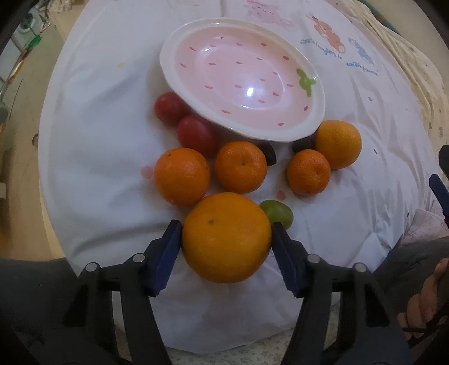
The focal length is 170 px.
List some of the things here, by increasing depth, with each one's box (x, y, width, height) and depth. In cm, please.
red tomato: [177, 115, 42, 42], 12.9 cm
red tomato: [154, 92, 37, 35], 12.9 cm
green lime: [259, 200, 35, 30], 13.0 cm
pink strawberry plate: [160, 18, 165, 124], 17.8 cm

